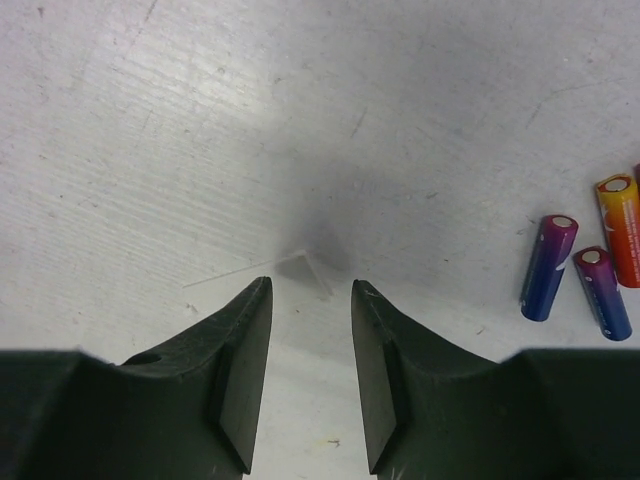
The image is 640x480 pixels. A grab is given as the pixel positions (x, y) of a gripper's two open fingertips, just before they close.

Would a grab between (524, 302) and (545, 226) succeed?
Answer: No

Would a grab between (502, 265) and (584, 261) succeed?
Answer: No

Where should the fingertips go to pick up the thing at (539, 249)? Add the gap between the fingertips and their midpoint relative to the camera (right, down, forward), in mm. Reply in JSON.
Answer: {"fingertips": [[526, 329], [565, 184]], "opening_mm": 68, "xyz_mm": [85, 10, 146]}

